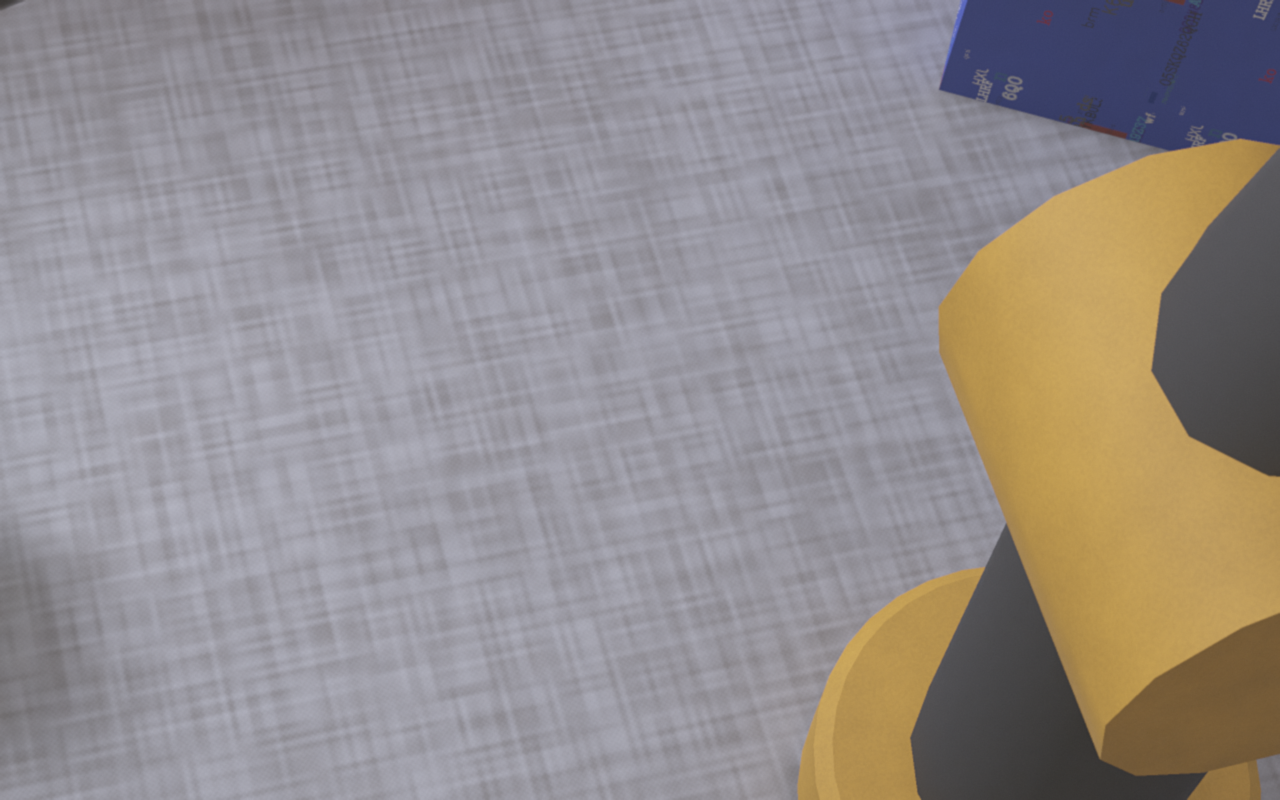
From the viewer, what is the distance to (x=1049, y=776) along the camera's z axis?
1.817ft

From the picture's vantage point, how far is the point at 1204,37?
72.0 cm

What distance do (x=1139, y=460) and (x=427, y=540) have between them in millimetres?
266

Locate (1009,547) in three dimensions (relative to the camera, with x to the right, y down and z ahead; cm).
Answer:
(7.7, 3.1, 52.6)

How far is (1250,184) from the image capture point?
45.2cm

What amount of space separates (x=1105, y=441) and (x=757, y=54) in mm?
332

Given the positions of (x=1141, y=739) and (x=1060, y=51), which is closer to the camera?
(x=1141, y=739)

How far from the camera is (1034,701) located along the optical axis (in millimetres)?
534

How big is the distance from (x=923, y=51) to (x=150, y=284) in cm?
24.6

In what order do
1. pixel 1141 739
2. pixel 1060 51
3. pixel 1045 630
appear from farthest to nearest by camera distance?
pixel 1060 51 > pixel 1045 630 > pixel 1141 739

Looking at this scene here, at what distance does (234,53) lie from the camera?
751 millimetres

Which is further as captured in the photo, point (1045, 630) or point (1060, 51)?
point (1060, 51)

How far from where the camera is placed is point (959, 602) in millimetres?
642

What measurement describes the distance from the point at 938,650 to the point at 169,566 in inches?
7.93

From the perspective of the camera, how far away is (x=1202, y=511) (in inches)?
17.55

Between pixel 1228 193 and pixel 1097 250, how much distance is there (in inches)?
1.06

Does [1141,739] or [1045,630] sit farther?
[1045,630]

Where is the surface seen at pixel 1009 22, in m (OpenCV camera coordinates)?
(0.107, -0.110, 0.735)

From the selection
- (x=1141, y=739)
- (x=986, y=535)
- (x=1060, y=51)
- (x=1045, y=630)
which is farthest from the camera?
(x=1060, y=51)

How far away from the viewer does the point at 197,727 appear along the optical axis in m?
0.642

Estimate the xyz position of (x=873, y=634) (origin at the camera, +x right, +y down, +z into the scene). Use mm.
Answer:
(59, 59, 635)

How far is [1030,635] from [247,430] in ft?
0.829

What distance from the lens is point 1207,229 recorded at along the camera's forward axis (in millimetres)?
465
